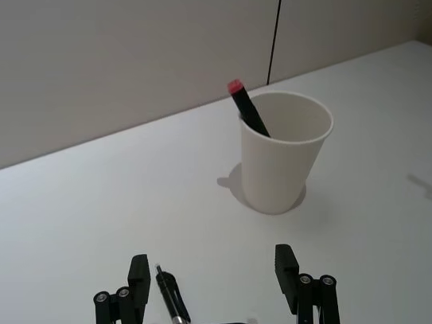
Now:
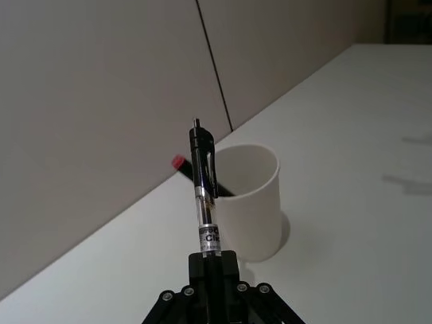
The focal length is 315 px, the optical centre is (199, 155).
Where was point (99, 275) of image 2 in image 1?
[101, 201]
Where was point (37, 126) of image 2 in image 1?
[77, 33]
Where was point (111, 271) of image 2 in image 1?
[114, 200]
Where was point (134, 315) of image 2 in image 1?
[130, 246]
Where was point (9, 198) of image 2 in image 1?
[27, 99]
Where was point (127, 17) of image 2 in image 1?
out of view
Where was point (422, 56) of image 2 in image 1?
out of view
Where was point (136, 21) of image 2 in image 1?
out of view
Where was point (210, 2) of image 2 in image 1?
out of view
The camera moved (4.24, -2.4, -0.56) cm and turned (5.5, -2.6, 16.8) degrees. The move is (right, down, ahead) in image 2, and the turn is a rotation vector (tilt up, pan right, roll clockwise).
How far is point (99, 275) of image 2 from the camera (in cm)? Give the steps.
In image 1: (101, 201)
Lens distortion: small
Corrected for the turn = (101, 201) rotated by (-5.5, 2.6, -16.8) degrees = (136, 256)
Parallax in x = 136 - 99 = 37 px
Pixels from centre = 136 - 199 = -63 px
Depth = (focal length * move right - pixels from centre * move ahead) / parallax = (315 * 4.24 - (-63) * (-0.56)) / 37 = (1335.6 - 35.28) / 37 = 1300.32 / 37 = 35.1 cm
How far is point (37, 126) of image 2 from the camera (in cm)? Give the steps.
In image 1: (77, 33)
Lens distortion: small
Corrected for the turn = (77, 33) rotated by (-5.5, 2.6, -16.8) degrees = (72, 104)
Parallax in x = 72 - 37 = 35 px
Pixels from centre = 72 - 199 = -127 px
Depth = (focal length * move right - pixels from centre * move ahead) / parallax = (315 * 4.24 - (-127) * (-0.56)) / 35 = (1335.6 - 71.12) / 35 = 1264.48 / 35 = 36.1 cm
